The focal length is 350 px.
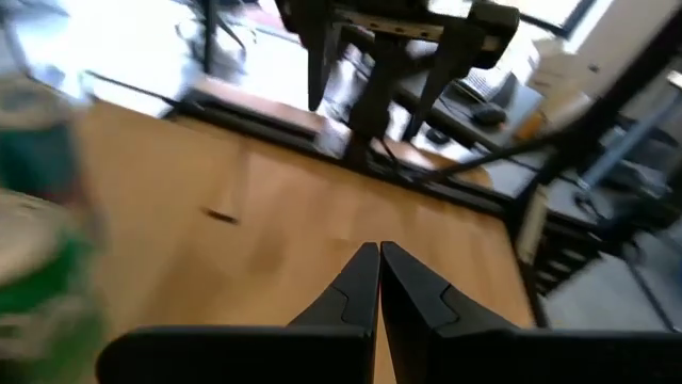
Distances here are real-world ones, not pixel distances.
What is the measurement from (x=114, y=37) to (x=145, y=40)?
0.195 meters

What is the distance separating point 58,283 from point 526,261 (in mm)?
712

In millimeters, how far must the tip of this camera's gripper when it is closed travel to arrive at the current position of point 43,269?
155

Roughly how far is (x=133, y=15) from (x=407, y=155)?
9.842ft

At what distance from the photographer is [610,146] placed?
2.705 meters

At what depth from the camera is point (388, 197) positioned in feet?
2.265

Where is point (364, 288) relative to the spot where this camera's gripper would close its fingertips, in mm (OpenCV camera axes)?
(-6, 0, -38)

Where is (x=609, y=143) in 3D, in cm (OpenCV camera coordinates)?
(217.1, -42.6, 279.5)

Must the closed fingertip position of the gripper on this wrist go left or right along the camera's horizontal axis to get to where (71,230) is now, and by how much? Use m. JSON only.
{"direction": "left", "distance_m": 0.150}

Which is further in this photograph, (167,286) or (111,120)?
(167,286)

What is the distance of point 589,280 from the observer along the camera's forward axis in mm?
2068

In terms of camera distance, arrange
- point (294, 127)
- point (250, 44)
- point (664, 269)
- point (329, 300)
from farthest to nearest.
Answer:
point (250, 44), point (664, 269), point (294, 127), point (329, 300)

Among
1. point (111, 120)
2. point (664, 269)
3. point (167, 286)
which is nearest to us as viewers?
point (111, 120)

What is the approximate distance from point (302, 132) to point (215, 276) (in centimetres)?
37.9

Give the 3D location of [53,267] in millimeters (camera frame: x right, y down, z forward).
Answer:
(-136, 34, 159)

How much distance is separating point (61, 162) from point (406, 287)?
0.247m

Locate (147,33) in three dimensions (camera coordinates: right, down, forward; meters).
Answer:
(-1.513, -1.244, 2.627)

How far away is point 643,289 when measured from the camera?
2.156 m

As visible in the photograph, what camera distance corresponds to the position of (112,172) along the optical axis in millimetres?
351

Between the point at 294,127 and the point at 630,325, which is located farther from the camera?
the point at 630,325

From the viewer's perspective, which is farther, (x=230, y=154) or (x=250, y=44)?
(x=250, y=44)

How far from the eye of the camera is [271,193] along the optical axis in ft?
1.982

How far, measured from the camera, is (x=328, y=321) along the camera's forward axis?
0.059m

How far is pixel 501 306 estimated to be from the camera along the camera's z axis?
0.572m

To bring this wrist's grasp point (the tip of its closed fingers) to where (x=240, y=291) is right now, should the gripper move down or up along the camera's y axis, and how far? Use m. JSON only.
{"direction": "down", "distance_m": 0.109}

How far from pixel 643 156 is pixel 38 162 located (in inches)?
138.69

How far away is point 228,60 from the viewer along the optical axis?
2.683 meters
